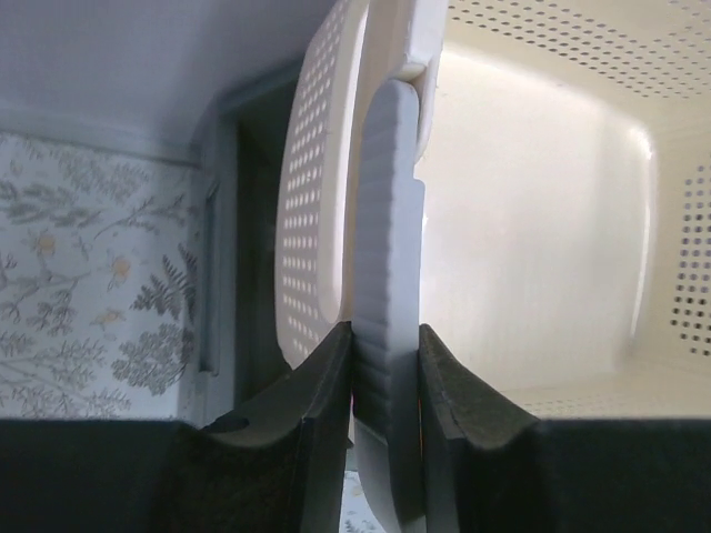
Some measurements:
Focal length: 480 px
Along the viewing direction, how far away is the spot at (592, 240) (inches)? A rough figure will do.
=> 15 in
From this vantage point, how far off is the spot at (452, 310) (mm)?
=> 340 mm
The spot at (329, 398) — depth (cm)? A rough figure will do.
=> 9 cm
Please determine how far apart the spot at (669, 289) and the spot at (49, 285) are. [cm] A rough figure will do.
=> 52 cm
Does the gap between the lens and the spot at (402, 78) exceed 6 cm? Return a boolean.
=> true
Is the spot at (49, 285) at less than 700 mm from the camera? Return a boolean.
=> true
